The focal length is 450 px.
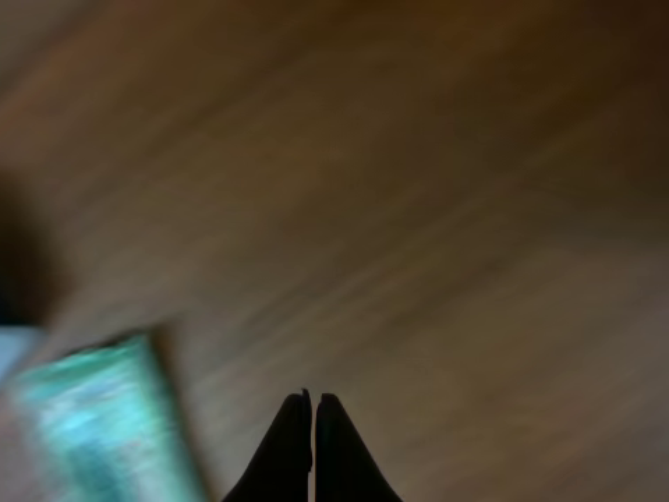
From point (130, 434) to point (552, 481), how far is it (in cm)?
24.8

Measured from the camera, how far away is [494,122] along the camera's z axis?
0.851 feet

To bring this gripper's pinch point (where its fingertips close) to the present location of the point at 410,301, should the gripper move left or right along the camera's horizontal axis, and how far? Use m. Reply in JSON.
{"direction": "right", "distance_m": 0.048}

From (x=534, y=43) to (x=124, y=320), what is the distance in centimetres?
29.6

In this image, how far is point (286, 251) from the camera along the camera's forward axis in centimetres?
27.1

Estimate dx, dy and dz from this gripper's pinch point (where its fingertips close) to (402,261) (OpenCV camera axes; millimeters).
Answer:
(44, -29, 168)

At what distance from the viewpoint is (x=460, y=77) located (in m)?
0.26

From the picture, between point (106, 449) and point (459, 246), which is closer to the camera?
point (459, 246)

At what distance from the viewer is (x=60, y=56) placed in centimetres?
29.4

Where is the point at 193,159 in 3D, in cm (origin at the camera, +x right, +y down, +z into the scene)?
(-8.9, -5.8, 28.0)

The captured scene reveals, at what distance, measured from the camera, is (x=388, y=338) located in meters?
0.26

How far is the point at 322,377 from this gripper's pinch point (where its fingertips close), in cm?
17.5

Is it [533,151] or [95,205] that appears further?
[95,205]

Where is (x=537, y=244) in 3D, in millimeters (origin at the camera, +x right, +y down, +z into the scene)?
(111, -3, 254)

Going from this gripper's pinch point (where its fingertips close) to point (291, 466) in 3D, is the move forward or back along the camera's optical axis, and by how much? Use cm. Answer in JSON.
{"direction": "back", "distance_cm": 3.1}

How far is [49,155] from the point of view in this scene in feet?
0.96

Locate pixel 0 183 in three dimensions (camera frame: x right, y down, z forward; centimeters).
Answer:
(-22.9, -4.7, 29.7)

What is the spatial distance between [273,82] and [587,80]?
178mm

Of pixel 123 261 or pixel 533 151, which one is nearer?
pixel 533 151

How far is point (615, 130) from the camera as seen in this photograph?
0.825 ft

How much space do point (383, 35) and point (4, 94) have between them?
258 mm

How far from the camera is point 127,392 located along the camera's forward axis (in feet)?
0.91

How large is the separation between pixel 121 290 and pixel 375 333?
16.3 cm

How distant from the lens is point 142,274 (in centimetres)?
28.2

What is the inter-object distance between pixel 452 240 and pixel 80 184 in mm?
240
